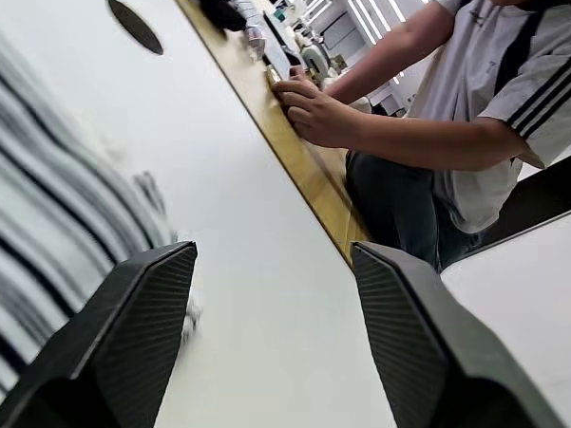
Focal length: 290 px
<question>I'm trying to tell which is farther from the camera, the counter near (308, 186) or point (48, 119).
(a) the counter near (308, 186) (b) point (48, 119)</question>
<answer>(a) the counter near (308, 186)</answer>
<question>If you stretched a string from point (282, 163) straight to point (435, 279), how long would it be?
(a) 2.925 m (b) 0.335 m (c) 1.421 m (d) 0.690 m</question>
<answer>(b) 0.335 m</answer>
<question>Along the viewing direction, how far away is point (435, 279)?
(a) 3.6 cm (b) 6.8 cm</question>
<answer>(b) 6.8 cm</answer>
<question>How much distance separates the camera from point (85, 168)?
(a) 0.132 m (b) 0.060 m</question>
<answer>(a) 0.132 m</answer>
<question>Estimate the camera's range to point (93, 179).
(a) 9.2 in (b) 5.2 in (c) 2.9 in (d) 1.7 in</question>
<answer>(b) 5.2 in</answer>
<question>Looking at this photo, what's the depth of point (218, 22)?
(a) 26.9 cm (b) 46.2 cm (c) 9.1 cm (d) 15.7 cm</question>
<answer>(b) 46.2 cm</answer>
